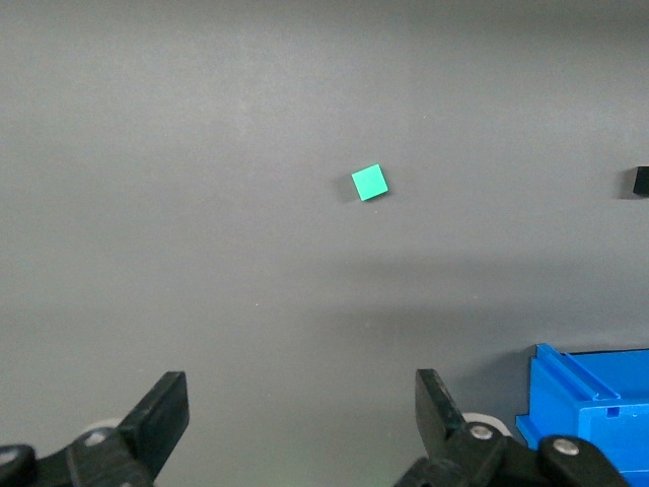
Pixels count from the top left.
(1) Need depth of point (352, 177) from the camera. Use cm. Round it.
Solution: 52 cm.
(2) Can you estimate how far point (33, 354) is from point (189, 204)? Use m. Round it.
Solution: 0.33 m.
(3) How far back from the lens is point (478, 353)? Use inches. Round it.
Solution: 22 in.
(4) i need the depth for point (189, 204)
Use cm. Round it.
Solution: 53 cm.
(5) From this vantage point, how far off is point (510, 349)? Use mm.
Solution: 567 mm.
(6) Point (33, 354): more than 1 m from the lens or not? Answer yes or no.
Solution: No.
